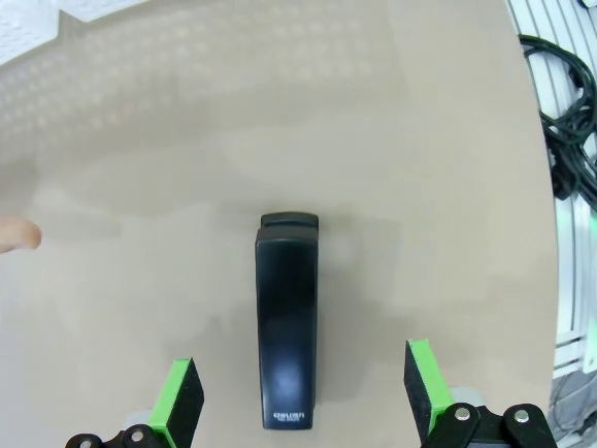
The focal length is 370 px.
[INFO] the stapler tip-to-tip length: 12.0 cm
[INFO] the stapler - width: 2.7 cm
[INFO] sensor-to-stapler distance: 17.1 cm
